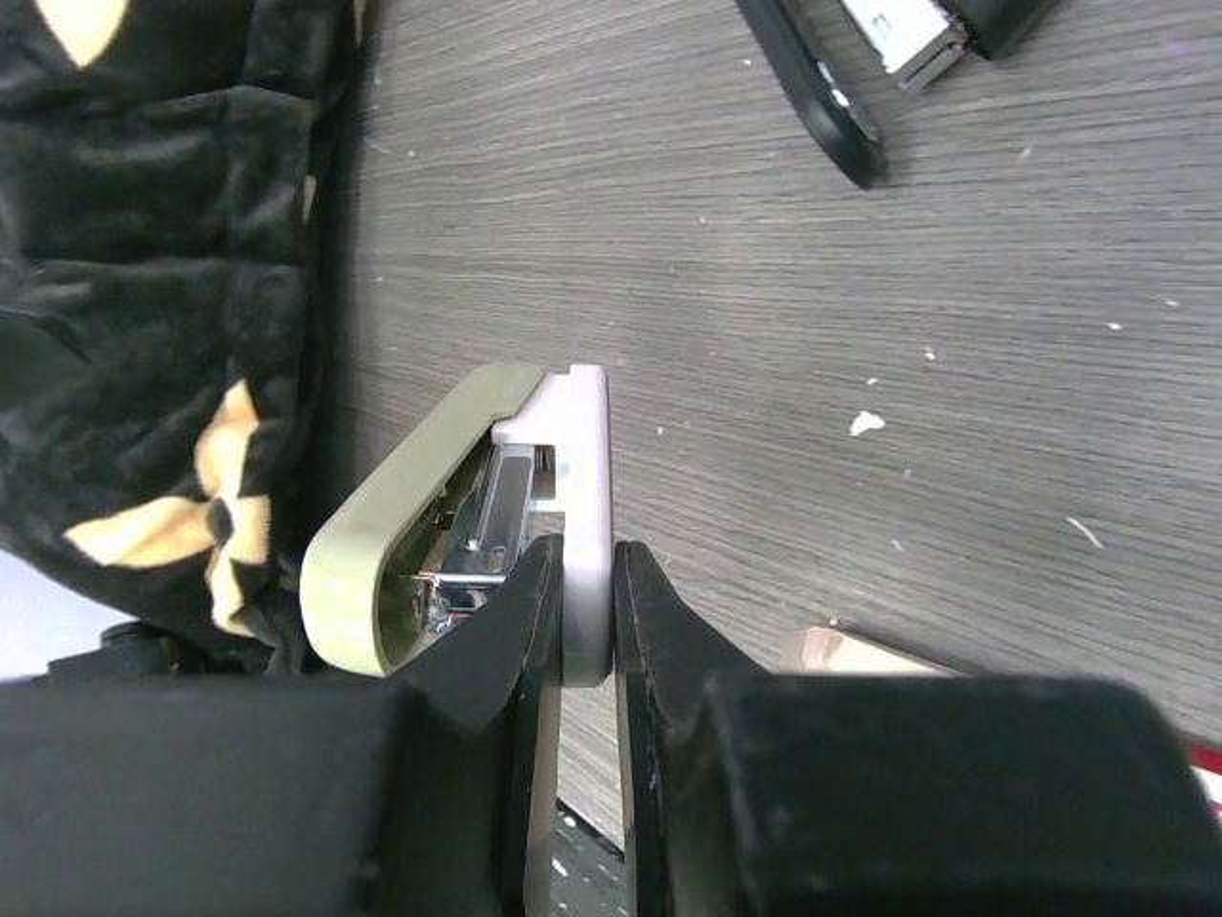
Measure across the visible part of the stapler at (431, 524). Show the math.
Actual size ≈ 5.2 cm
Endpoints: (325, 524), (611, 524)
Apparent size = 611 − 325 = 286 px
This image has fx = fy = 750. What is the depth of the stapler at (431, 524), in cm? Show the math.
Distance from the camera = focal length × actual size ÷ apparent size = 750 × 5.2 ÷ 286 = 13.6 cm
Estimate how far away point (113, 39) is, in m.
0.37
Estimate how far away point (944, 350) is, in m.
0.21
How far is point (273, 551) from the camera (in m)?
0.43
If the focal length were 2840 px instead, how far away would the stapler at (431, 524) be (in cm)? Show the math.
Distance from the camera = focal length × actual size ÷ apparent size = 2840 × 5.2 ÷ 286 = 51.6 cm
